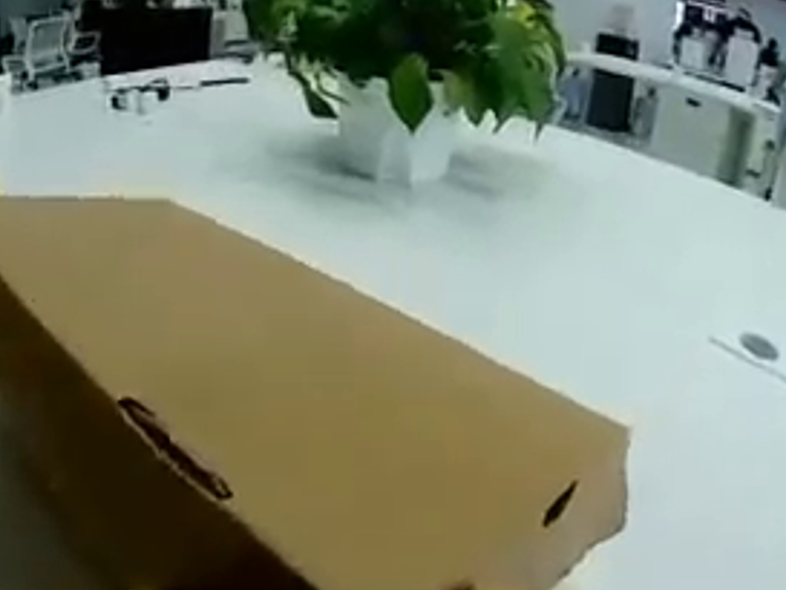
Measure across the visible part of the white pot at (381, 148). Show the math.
Actual size ≈ 14.7 cm
Edges: (337, 117), (452, 155)
Apparent size = √((452 - 337)² + (155 - 117)²) = 121 px
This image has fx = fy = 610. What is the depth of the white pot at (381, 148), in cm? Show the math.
Distance from the camera = focal length · actual size / apparent size = 610 · 14.7 / 121 = 74.1 cm
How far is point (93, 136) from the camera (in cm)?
91.5
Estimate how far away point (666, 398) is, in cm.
35.9
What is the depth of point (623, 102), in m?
4.12
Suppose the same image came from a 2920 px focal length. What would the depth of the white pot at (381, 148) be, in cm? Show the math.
Distance from the camera = focal length · actual size / apparent size = 2920 · 14.7 / 121 = 354.7 cm
